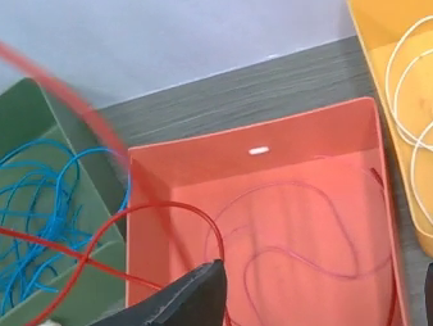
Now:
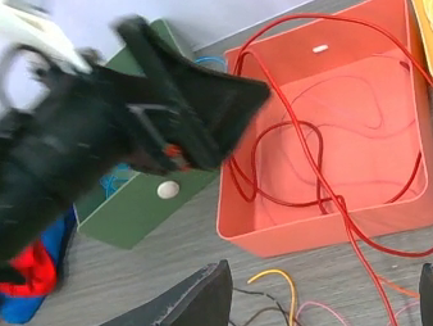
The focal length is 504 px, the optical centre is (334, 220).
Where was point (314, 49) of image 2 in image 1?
[251, 151]
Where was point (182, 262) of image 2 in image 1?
out of view
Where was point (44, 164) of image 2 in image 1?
moved
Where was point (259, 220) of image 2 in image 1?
out of view
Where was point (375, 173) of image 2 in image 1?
[332, 325]
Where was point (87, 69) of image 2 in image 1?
out of view
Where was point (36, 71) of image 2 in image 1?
out of view
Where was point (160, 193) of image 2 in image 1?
out of view
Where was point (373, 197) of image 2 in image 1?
out of view
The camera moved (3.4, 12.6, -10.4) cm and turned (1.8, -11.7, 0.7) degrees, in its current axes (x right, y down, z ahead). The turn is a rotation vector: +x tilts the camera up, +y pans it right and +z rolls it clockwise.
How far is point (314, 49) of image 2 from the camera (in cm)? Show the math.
In image 1: (251, 151)
Lens distortion: small
Corrected for the turn = (251, 151) rotated by (-1.8, 11.7, -0.7) degrees = (354, 168)
Disparity in y = 168 - 49 = 119 px
Pixels from centre = 168 - 220 = -52 px
Depth = (focal length * move down - pixels from centre * move ahead) / disparity = (504 * 12.6 - (-52) * (-10.4)) / 119 = (6350.4 - 540.8) / 119 = 5809.6 / 119 = 48.8 cm
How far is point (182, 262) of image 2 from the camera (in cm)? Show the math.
In image 1: out of view, so can't triangulate
Depth by eye ≈ 50.3 cm
